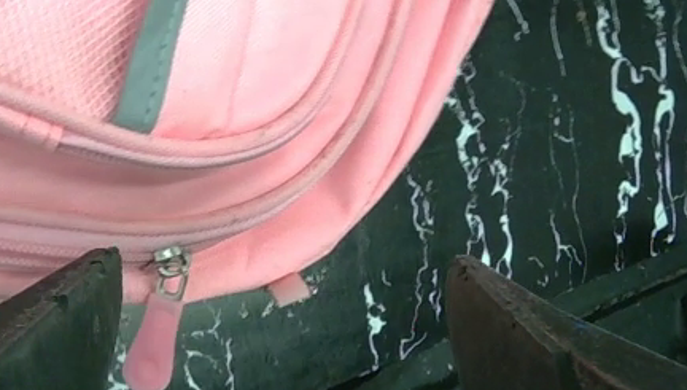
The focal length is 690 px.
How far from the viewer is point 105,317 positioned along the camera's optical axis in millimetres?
136

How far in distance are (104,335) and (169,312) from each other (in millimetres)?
51

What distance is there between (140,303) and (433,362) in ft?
0.72

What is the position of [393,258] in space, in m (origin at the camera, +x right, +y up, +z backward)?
(0.025, -0.032, -0.351)

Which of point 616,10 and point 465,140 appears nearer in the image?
point 465,140

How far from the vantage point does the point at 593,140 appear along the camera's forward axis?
1.425ft

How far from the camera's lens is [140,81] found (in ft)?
0.49

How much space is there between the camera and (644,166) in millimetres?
466

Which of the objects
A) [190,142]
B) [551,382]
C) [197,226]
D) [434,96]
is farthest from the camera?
[434,96]

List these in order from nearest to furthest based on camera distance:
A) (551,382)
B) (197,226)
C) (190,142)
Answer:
(551,382) < (190,142) < (197,226)

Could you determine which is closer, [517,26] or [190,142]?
[190,142]

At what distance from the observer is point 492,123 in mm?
383

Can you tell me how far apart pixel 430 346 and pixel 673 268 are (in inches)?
8.86

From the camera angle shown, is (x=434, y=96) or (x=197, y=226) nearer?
(x=197, y=226)

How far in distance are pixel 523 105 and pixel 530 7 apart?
0.06 m

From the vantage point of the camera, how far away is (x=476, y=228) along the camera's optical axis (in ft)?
1.25

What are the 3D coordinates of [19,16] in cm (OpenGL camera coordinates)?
(-6.5, 3.6, -13.3)

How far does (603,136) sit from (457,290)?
33.1 centimetres

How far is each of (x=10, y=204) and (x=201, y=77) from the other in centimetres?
5.4

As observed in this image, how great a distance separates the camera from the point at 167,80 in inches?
5.97

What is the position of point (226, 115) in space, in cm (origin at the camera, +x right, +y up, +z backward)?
(-2.8, 1.9, -16.4)

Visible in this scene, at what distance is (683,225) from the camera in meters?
0.50

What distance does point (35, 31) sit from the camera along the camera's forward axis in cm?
13.5
